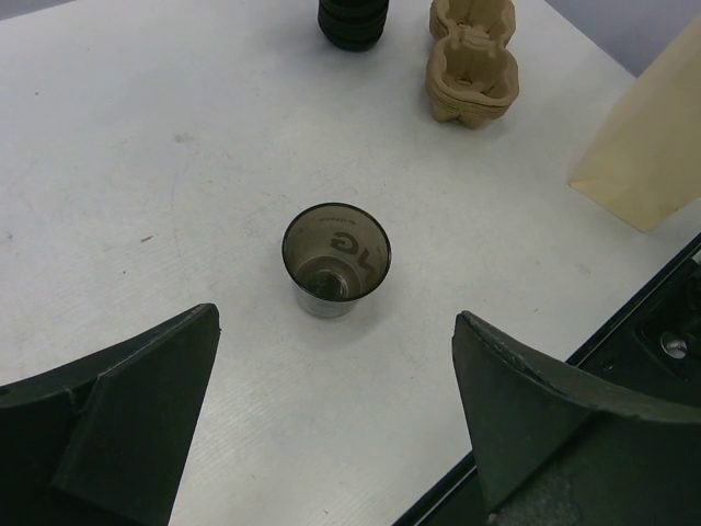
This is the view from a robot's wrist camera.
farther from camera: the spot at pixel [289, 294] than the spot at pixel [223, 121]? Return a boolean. False
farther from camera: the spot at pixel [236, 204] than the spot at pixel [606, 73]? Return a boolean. False
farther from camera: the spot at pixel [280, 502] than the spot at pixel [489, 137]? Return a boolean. False
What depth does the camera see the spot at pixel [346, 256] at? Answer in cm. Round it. 42 cm.
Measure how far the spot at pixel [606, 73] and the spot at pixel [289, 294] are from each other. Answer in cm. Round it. 59 cm.
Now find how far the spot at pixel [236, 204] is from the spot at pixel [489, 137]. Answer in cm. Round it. 33 cm.
